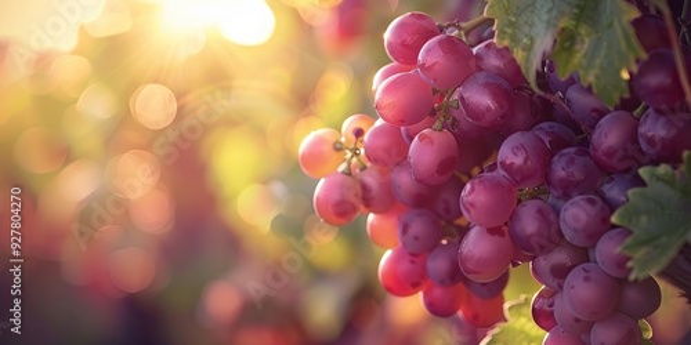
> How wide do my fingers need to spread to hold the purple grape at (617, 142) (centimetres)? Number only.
2.0
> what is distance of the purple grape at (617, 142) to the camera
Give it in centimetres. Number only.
46.2
